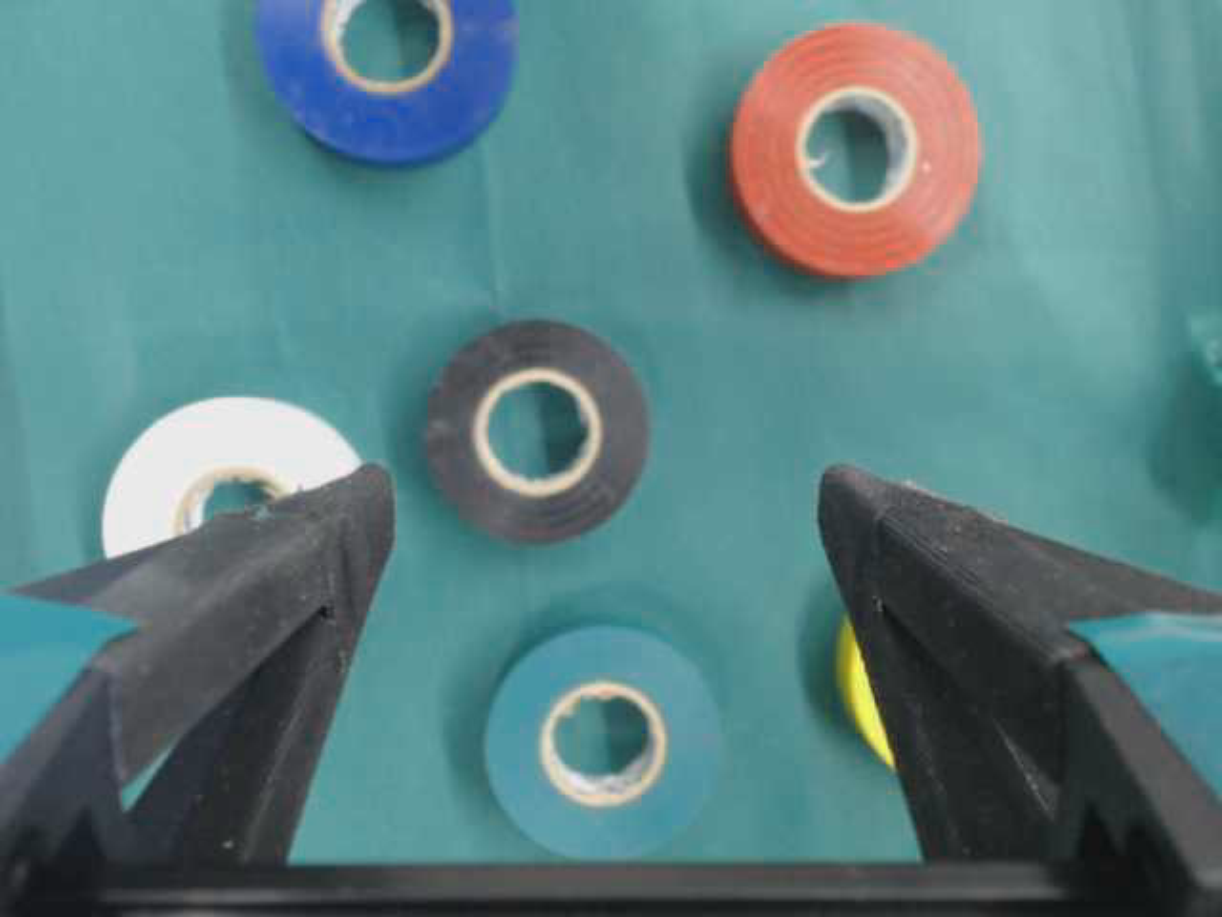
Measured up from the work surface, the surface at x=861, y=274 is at 1.7 cm.
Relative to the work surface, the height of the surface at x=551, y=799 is 1.6 cm.
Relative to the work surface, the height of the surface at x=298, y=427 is 1.8 cm.
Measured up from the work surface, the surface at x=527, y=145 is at 0.0 cm.
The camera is 38.3 cm above the work surface.
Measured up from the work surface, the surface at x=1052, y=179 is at 0.0 cm.
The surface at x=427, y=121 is 1.7 cm above the work surface.
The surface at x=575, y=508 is 1.7 cm above the work surface.
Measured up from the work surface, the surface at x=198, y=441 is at 1.7 cm.
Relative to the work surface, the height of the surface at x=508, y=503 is 1.7 cm.
